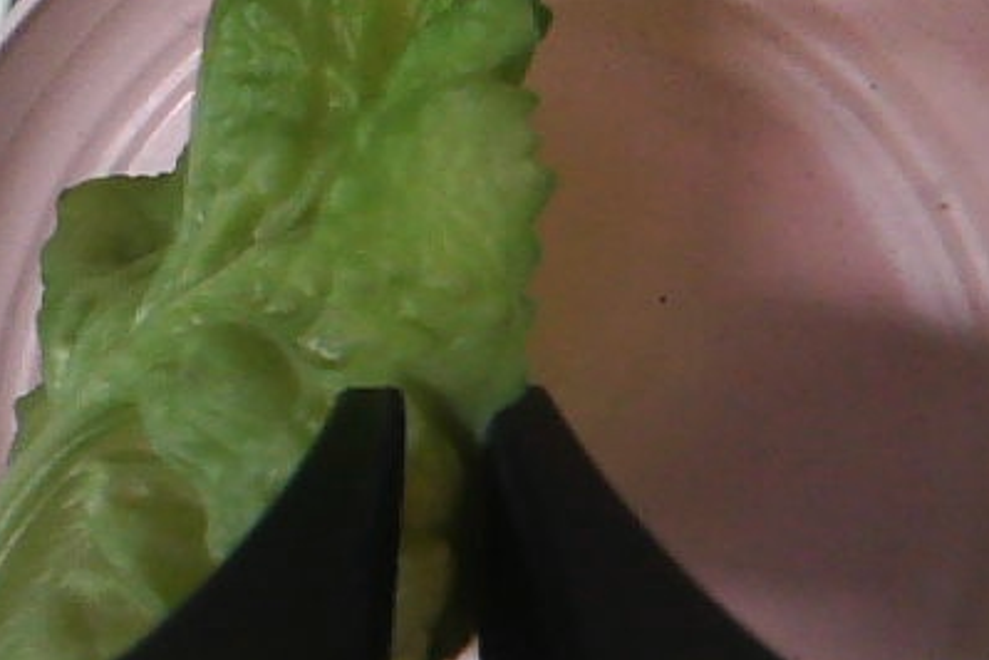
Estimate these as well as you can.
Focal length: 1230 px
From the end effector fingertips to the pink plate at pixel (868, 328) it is 0.08 m.
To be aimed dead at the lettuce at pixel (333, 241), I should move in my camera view up.
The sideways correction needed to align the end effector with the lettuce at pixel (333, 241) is 0.01 m to the left.
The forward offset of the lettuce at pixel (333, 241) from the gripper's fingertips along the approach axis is 0.02 m.
